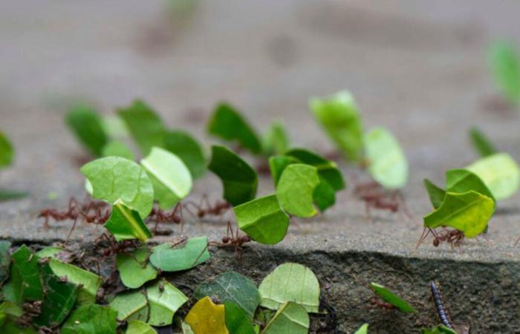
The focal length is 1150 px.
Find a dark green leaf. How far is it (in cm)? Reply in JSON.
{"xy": [232, 292], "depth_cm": 24.1}
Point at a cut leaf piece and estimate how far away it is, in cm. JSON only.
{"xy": [120, 182], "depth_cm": 25.1}
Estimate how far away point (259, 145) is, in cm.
33.3
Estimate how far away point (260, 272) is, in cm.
24.6
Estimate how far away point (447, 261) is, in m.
0.242
